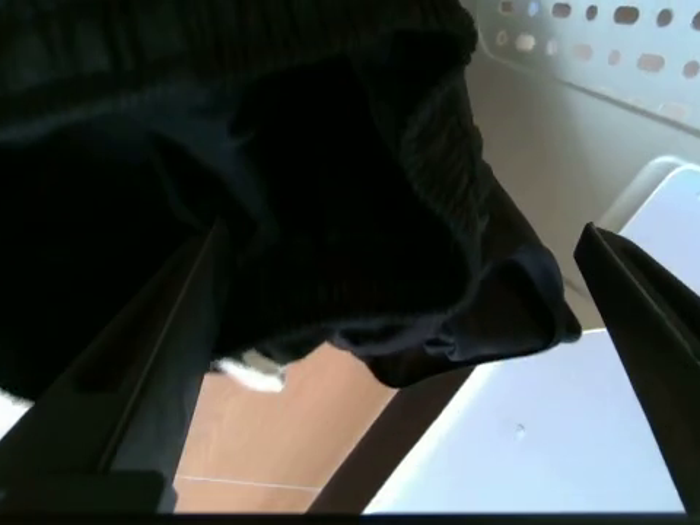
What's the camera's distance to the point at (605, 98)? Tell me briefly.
From the lens, the point at (605, 98) is about 411 mm away.

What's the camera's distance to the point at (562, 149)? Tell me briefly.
From the lens, the point at (562, 149) is about 427 mm away.

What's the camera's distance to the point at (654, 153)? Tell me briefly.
From the lens, the point at (654, 153) is about 383 mm away.

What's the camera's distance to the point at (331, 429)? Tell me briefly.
From the lens, the point at (331, 429) is about 809 mm away.

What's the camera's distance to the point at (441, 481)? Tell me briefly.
From the lens, the point at (441, 481) is about 757 mm away.

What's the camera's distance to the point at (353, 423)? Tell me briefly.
From the lens, the point at (353, 423) is about 828 mm away.

